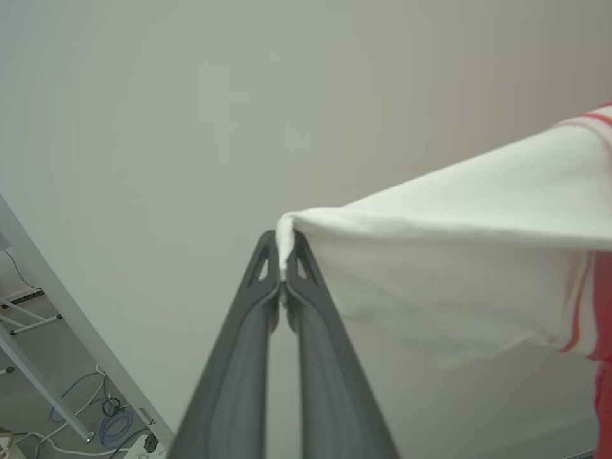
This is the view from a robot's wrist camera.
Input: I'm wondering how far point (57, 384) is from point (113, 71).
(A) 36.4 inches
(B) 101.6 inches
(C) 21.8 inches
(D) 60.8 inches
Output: D
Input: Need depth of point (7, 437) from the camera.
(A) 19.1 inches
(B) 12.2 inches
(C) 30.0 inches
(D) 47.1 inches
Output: C
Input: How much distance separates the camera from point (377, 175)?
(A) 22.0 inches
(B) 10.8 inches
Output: B
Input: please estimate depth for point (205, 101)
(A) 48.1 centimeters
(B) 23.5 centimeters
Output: B
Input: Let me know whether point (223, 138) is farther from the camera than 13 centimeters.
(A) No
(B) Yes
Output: B
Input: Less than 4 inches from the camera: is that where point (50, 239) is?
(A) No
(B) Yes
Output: A
